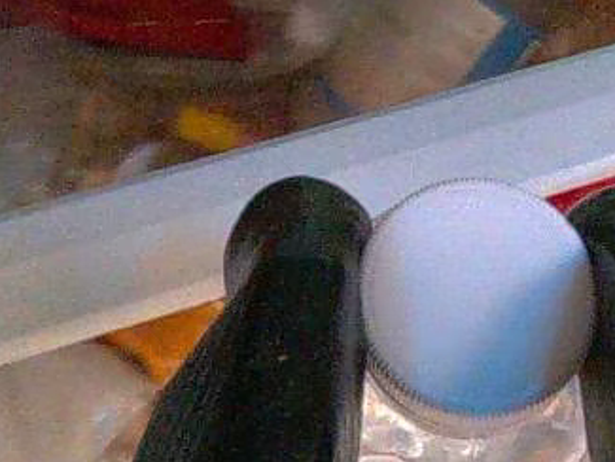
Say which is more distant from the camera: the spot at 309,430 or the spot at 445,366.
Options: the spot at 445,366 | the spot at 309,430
the spot at 445,366
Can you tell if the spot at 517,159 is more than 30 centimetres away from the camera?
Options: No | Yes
No
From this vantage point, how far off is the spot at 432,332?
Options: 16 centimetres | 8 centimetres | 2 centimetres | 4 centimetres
8 centimetres
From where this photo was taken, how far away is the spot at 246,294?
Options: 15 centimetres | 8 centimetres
8 centimetres
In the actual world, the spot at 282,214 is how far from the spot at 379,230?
1 centimetre
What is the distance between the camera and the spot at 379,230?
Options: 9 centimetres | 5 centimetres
9 centimetres
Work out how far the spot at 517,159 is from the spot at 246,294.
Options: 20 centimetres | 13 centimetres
13 centimetres
